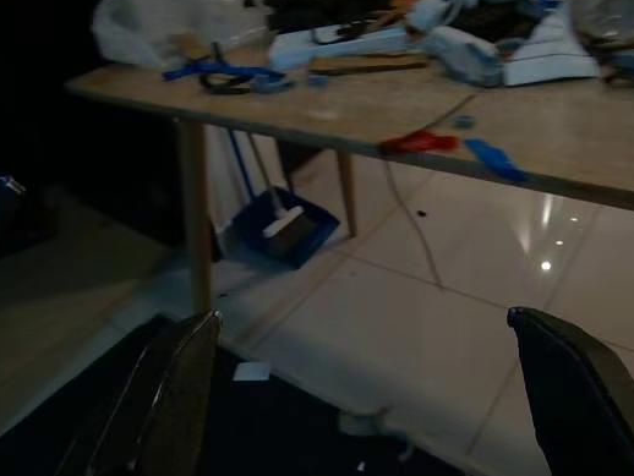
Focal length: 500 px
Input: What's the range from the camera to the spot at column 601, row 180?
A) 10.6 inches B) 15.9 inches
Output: B
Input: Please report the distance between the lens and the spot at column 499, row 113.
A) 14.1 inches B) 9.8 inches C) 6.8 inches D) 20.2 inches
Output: D
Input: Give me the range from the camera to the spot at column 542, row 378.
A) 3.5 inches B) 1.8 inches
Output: A
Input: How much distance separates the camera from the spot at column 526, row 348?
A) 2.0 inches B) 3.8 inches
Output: B
